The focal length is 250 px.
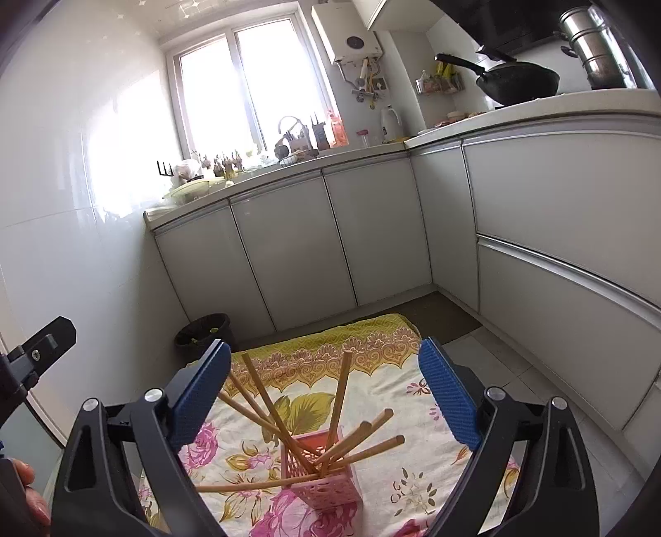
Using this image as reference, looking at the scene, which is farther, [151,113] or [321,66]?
[321,66]

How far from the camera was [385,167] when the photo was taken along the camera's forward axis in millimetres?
1015

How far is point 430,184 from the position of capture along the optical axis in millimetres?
935

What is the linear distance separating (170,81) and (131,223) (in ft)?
4.464

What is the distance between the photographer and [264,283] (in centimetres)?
109.5

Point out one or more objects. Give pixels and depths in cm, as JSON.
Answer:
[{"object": "floral cloth", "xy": [393, 396], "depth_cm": 39.6}, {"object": "pink perforated holder", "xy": [327, 482], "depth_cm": 19.5}]

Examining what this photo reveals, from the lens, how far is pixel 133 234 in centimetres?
80.2

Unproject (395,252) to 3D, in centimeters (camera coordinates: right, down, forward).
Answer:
(32.2, -9.7, 114.0)

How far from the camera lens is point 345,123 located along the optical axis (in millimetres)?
1420

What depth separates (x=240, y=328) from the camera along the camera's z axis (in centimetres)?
114.3

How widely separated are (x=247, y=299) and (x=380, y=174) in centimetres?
80.1

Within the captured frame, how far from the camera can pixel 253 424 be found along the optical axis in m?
0.403

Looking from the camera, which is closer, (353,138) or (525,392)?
(525,392)

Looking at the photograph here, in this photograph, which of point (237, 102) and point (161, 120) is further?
point (237, 102)

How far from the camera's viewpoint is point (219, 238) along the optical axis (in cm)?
101.0

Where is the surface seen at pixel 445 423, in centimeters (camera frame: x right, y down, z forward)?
(18.2, 22.8, 30.8)

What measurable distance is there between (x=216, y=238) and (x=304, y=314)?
0.528 m

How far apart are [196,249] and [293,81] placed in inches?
52.20
